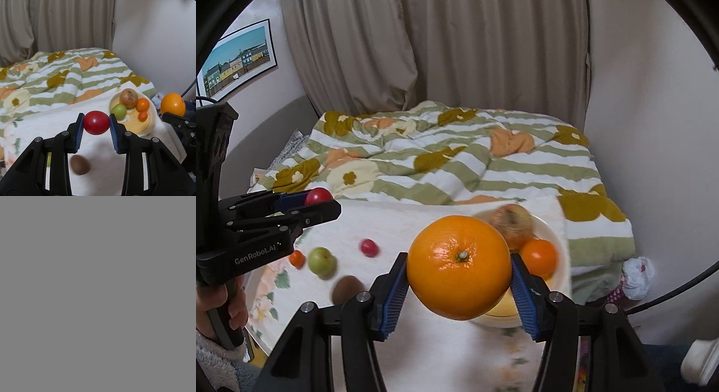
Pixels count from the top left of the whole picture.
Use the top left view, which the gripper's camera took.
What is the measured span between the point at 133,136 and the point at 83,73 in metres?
0.772

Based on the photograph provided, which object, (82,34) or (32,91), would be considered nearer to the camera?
(32,91)

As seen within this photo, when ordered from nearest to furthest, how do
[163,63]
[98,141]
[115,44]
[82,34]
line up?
[98,141], [163,63], [82,34], [115,44]

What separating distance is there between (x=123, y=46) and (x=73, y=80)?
84.4cm

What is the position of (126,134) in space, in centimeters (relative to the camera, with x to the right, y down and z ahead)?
(2.4, 3.2, 7.3)

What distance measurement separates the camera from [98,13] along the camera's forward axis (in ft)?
2.866

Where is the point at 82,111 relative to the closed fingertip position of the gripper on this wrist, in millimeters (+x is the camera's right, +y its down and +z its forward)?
(-54, 24, 204)

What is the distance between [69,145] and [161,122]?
14.80 inches

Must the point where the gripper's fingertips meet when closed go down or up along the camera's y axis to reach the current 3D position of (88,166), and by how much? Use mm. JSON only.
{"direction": "down", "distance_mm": 157}

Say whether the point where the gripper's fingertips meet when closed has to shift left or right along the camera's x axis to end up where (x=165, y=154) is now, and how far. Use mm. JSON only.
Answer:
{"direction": "right", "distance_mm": 53}

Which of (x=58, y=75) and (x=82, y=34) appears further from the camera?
(x=82, y=34)

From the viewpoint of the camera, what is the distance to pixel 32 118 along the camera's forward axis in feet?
0.952

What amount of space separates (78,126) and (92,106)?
0.880ft

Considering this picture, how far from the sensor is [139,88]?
0.580 metres

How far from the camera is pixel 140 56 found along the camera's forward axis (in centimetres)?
85.4

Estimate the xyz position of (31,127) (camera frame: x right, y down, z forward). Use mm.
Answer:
(-243, 115, 266)

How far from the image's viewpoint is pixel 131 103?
311 millimetres

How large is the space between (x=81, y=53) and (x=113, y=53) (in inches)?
15.66

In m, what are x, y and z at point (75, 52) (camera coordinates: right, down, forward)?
(-0.268, -0.544, 1.007)

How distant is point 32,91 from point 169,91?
1138 millimetres

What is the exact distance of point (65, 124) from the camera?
298 millimetres

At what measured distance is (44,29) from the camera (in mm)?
770

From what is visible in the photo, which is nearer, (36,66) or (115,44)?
(36,66)

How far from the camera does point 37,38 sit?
81.4 cm

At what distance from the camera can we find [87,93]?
60.3 cm

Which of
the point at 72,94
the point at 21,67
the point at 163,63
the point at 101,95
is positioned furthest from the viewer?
the point at 21,67

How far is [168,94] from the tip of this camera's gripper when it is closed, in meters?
0.134
